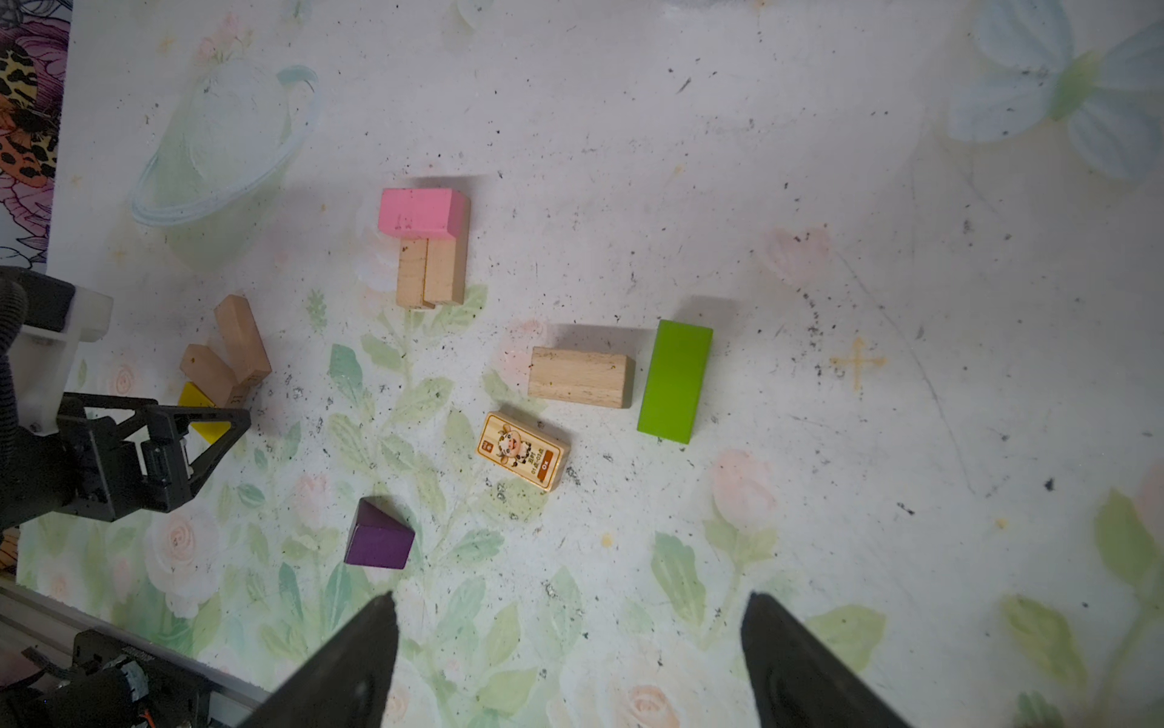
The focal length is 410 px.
Question: Which is the more distant of the pink block at (418, 213) and the short tan block at (584, 377)?
Answer: the pink block

Question: Let's figure out how wide the pink block at (418, 213) is.
Answer: 0.032m

Question: width check, the green block at (681, 342) vs 0.013m: is it wider
Answer: yep

Question: how long the short tan block at (584, 377) is?
Answer: 0.063m

Question: Measure the pink block at (418, 213) for me, longest side.
Answer: 0.062m

